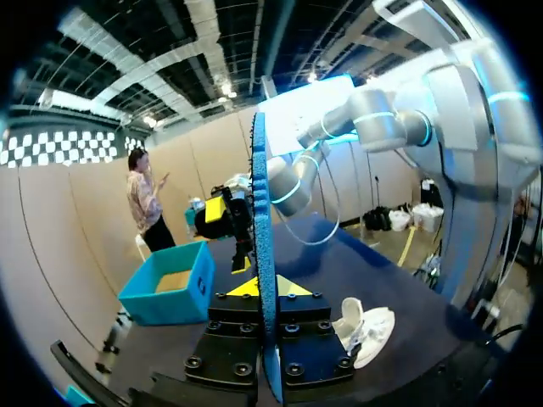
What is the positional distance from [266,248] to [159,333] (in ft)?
2.023

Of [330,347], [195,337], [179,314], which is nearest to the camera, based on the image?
[330,347]

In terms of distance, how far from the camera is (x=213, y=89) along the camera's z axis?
483.5 cm

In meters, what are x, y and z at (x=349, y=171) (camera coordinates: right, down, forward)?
(1.082, -0.487, 2.229)

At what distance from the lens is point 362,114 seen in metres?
0.361

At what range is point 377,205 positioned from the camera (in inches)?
92.53

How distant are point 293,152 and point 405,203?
207.9 cm

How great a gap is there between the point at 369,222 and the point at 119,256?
332.0 cm

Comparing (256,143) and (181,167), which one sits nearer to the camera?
(256,143)

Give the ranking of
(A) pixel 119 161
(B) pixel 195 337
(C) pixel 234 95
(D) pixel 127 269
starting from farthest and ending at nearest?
1. (C) pixel 234 95
2. (A) pixel 119 161
3. (D) pixel 127 269
4. (B) pixel 195 337

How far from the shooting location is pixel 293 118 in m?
1.644

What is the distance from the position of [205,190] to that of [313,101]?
1783mm

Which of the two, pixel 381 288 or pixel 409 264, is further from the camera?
pixel 409 264

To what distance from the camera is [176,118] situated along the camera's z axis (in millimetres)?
5261

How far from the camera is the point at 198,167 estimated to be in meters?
2.309

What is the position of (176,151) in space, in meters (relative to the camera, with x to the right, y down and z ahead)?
(-1.342, -0.812, 2.249)

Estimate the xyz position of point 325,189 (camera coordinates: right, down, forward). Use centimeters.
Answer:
(73.8, -24.2, 230.9)

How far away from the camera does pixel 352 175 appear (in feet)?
7.364

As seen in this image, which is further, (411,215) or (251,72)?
(251,72)

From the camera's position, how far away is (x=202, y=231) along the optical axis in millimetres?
344

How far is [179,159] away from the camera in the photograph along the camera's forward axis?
228.2 centimetres

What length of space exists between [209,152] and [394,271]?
237.2 cm

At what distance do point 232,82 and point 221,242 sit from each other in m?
5.852
